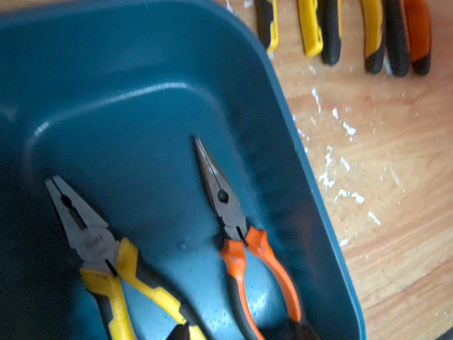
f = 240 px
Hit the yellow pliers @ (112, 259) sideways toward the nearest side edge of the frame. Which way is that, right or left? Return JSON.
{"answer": "left"}

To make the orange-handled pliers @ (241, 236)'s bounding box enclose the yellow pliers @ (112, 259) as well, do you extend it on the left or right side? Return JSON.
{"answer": "left"}

